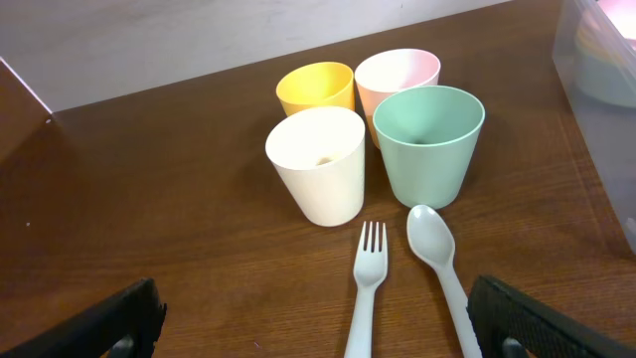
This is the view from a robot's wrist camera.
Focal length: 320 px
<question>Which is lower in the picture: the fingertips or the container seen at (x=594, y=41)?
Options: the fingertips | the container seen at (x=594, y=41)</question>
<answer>the fingertips</answer>
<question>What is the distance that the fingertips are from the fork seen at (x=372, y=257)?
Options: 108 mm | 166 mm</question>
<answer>166 mm</answer>
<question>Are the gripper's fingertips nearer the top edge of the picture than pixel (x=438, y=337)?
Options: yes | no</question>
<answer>yes</answer>
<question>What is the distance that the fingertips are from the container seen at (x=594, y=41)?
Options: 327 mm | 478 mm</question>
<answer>327 mm</answer>
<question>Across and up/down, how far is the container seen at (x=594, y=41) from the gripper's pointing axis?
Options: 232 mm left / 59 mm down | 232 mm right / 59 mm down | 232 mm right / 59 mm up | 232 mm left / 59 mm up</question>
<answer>232 mm right / 59 mm up</answer>
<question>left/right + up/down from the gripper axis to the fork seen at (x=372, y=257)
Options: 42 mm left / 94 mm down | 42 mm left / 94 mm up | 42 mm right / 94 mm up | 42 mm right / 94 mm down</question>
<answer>42 mm right / 94 mm down</answer>
